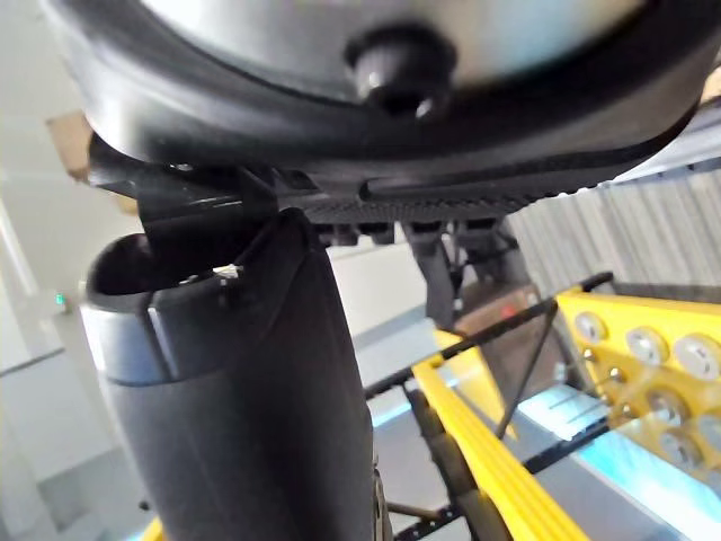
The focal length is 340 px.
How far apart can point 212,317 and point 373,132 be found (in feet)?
0.123

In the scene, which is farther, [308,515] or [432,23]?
[308,515]

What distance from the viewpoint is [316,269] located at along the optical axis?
2.76 inches

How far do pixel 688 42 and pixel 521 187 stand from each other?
1.29 inches

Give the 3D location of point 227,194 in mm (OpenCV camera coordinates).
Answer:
(-25, -15, 61)

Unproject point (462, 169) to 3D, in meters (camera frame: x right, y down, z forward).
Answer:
(0.017, -0.019, 0.061)

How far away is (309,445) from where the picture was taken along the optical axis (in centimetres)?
6.3

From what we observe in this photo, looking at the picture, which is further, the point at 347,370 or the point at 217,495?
the point at 347,370

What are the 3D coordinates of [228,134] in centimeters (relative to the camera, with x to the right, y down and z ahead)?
(-2.2, -2.2, 5.3)

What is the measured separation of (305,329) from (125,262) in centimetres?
3.6

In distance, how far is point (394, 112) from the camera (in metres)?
0.052

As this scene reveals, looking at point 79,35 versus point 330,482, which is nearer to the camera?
point 79,35

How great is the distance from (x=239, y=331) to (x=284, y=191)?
1.18 inches

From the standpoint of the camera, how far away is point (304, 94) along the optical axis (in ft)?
0.165

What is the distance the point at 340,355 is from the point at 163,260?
40 millimetres

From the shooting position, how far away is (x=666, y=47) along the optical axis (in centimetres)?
4.6

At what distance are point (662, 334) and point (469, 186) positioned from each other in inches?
38.24

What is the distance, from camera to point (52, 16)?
0.048m

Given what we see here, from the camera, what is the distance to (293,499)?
6.1 cm

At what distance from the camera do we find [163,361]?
0.049 m

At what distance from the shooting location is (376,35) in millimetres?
44
